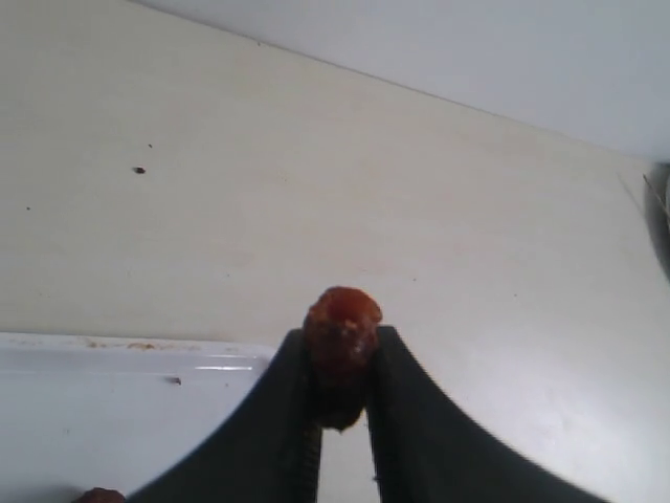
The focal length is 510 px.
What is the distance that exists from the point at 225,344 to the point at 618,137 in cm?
48.0

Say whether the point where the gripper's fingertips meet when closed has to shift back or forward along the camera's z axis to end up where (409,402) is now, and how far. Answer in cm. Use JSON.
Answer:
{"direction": "back", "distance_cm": 3.7}

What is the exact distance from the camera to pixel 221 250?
0.990 ft

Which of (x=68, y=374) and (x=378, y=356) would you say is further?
(x=68, y=374)

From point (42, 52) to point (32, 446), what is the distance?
0.20 meters

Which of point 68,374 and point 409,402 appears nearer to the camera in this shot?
point 409,402

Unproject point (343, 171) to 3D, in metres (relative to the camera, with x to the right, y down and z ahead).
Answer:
(0.008, -0.041, 0.368)

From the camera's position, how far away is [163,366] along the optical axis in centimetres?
26.3

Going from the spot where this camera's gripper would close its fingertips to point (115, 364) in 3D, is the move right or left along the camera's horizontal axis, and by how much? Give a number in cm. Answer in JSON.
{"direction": "left", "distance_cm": 10.7}

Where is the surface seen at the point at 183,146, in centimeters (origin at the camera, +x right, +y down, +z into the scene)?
(-8.9, -4.9, 30.8)

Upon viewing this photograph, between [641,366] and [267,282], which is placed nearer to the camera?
[267,282]

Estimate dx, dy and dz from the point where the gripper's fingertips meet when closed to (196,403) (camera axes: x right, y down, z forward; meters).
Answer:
(-0.072, 0.059, 0.149)

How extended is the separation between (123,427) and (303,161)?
19.1cm

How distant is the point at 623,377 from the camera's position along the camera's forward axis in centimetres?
47.1

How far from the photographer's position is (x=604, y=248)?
51.6 centimetres

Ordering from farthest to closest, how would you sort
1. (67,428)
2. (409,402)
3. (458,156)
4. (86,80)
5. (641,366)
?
(641,366)
(458,156)
(86,80)
(67,428)
(409,402)

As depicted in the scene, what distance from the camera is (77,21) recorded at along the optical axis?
29.6 centimetres

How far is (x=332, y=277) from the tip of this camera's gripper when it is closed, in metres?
0.22

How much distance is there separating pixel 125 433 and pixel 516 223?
347 millimetres

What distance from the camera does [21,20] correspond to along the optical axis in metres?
0.28

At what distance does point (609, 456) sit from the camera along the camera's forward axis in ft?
1.41

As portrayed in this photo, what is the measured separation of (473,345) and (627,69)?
26.4cm

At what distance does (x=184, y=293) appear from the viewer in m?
0.28

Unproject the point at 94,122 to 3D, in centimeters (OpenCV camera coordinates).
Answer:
(-13.0, -5.8, 28.5)

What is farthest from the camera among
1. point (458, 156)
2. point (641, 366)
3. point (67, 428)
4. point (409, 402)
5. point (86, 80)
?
point (641, 366)

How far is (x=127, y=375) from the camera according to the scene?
0.26m

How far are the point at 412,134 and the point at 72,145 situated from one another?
24.9 centimetres
